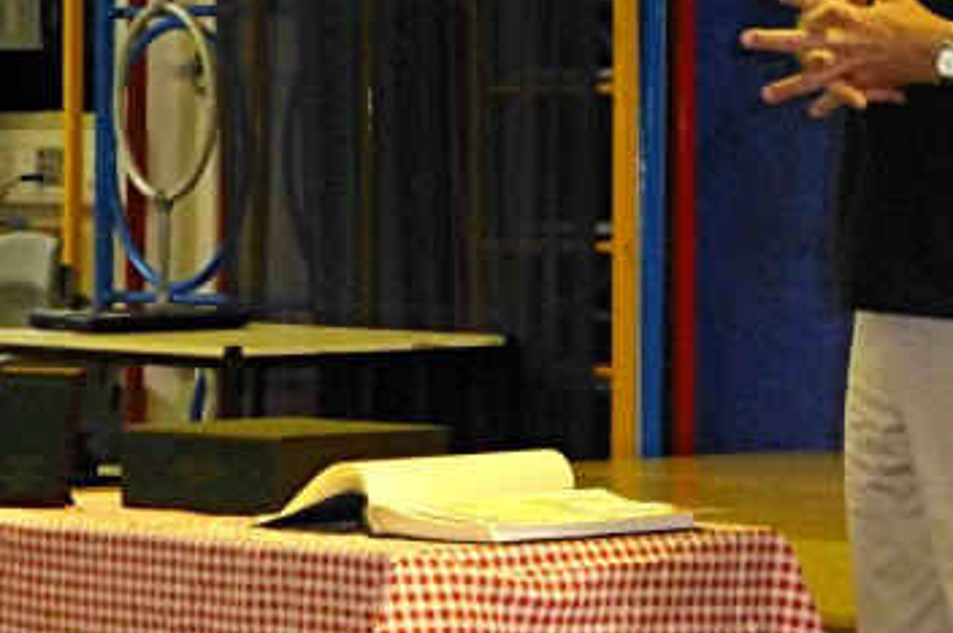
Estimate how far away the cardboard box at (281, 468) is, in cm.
504.9
